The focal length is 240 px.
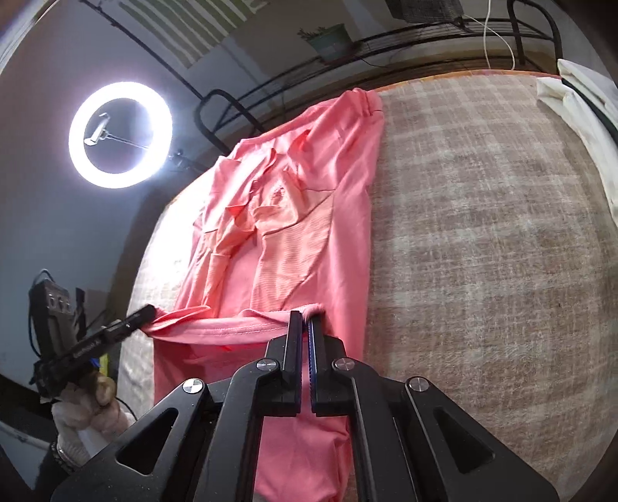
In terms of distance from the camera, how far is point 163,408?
0.174 feet

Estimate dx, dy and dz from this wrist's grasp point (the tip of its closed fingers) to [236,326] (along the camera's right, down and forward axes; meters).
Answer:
(-0.050, 0.015, 0.035)

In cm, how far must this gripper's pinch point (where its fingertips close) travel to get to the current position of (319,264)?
6.7

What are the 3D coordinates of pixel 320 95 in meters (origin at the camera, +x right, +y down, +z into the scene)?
(0.081, -0.754, 0.919)

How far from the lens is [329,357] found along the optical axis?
0.293 ft

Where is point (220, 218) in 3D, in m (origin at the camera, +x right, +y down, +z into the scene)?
(-0.102, -0.047, 0.278)

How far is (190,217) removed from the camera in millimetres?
411

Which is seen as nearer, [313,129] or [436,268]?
[436,268]

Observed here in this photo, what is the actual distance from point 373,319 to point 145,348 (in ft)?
1.36

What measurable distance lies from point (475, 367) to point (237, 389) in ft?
0.41

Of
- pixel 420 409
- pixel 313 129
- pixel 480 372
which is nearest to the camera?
pixel 420 409

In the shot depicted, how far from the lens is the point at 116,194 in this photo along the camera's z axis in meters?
1.81

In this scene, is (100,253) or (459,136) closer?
(459,136)

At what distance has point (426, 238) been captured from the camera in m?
0.15

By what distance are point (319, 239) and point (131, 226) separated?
8.438 feet

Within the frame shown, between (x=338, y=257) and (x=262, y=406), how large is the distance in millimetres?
121

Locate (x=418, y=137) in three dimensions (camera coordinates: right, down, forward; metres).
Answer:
(0.109, -0.113, 0.186)

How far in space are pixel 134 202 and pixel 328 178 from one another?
8.489 feet

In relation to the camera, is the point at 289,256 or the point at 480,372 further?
the point at 289,256

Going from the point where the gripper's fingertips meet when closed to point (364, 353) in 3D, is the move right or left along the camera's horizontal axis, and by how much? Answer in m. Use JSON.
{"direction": "right", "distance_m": 0.040}

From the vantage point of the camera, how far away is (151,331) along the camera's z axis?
0.647ft

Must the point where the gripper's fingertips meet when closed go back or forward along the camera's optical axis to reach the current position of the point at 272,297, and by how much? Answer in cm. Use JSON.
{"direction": "forward", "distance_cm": 6.7}

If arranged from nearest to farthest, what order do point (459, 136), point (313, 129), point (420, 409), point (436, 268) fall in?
1. point (420, 409)
2. point (436, 268)
3. point (459, 136)
4. point (313, 129)

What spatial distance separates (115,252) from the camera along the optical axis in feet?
6.13

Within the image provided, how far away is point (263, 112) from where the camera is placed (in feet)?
3.69

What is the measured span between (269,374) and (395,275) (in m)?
0.11

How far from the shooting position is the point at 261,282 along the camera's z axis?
8.30 inches
